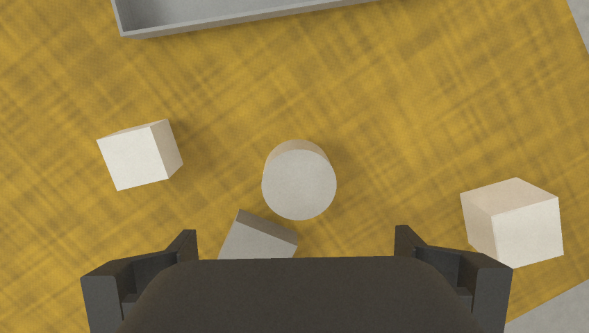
Question: What's the z-distance of the block @ (258,238) from the camera?
A) 0.23 m
B) 0.08 m
C) 0.14 m
D) 0.05 m
Answer: A

Question: What's the z-distance of the cube @ (141,154) from the camera?
A) 0.10 m
B) 0.20 m
Answer: B

Question: What's the z-distance of the cube @ (513,222) from the camera?
A) 0.36 m
B) 0.21 m
Answer: B

Question: What's the z-distance of the cylinder from the camera?
A) 0.08 m
B) 0.21 m
C) 0.13 m
Answer: B

Question: What's the z-distance of point (249,250) from the camera?
A) 0.45 m
B) 0.23 m
Answer: B

Question: What's the z-distance of point (289,184) from the camera?
A) 0.32 m
B) 0.14 m
C) 0.09 m
D) 0.21 m
Answer: D

Question: Forward distance along the gripper's axis, fingertips to point (476,96)?
A) 0.17 m
B) 0.08 m
Answer: B

Question: Estimate how far the cube @ (513,222) sits to the left or right of the gripper tips.
A) left 0.13 m
B) right 0.13 m
Answer: B

